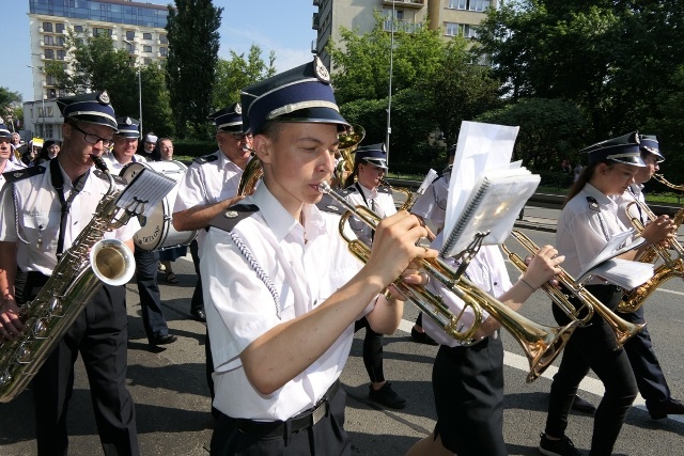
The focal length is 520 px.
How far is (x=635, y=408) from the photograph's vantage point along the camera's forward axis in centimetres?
427

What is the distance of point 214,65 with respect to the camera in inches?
1951

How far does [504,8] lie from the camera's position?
3406cm

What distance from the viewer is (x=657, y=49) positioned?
87.0 ft

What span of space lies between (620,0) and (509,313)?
3565cm

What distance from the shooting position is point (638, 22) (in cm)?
2686

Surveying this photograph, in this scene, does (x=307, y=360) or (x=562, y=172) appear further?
(x=562, y=172)

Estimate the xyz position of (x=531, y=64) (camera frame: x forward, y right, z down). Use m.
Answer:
(33.09, 11.99, -10.33)

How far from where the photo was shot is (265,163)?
178 cm

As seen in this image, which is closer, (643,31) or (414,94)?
(643,31)

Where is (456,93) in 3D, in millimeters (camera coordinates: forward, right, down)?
(32625, 7158, -8390)

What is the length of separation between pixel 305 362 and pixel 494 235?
27.7 inches

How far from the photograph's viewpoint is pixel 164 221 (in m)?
4.97

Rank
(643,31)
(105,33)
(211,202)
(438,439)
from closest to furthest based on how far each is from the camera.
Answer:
1. (438,439)
2. (211,202)
3. (643,31)
4. (105,33)

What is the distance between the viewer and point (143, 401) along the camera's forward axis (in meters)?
4.28

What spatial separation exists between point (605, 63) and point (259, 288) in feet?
108

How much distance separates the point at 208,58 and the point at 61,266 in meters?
50.5

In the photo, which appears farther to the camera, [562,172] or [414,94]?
[414,94]

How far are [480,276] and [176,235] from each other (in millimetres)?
3538

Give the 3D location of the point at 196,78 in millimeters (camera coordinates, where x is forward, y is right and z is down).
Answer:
(49000, -13651, -14001)

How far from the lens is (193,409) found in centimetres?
417

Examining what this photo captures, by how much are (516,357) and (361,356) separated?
60.5 inches

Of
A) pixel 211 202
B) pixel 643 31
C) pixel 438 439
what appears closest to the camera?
pixel 438 439
